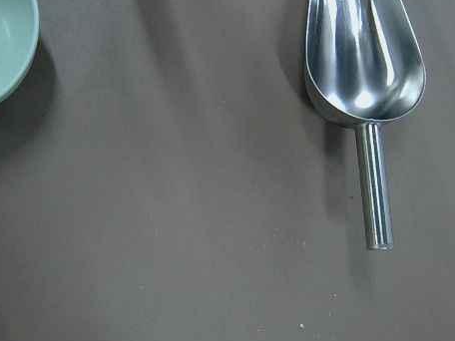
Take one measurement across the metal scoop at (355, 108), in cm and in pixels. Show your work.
Actual size ≈ 7.4 cm
Endpoints: (315, 108), (413, 108)
Size in the image = 413 - 315 = 98 px
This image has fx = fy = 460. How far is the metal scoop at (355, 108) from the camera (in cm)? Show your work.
Distance from the camera = focal length * actual size / size in the image = 460 * 7.4 / 98 = 34.7 cm
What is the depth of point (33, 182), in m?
0.35
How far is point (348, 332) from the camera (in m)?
0.38
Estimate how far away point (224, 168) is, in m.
0.37
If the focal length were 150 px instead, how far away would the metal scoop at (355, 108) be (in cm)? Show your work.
Distance from the camera = focal length * actual size / size in the image = 150 * 7.4 / 98 = 11.3 cm
